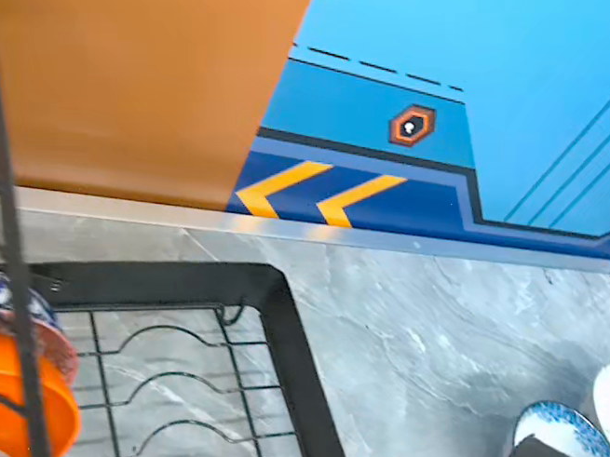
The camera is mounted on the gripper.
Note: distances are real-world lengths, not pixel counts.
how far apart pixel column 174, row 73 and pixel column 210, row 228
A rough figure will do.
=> about 14 cm
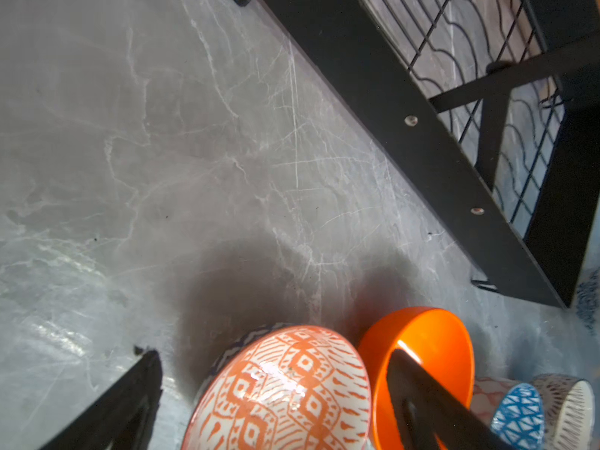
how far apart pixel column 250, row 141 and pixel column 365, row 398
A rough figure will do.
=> about 17 cm
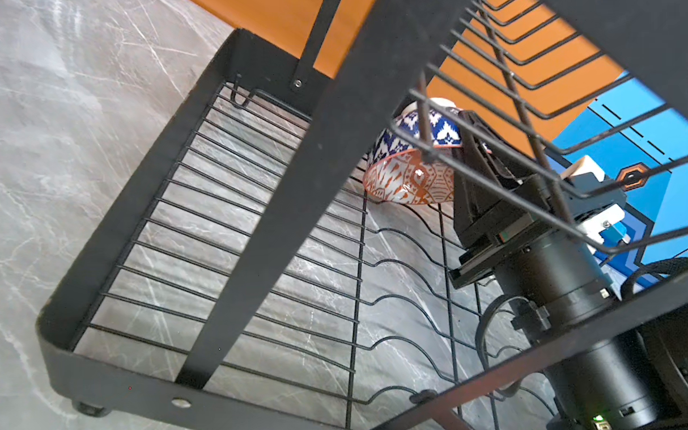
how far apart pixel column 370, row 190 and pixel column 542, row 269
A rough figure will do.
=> about 18 cm
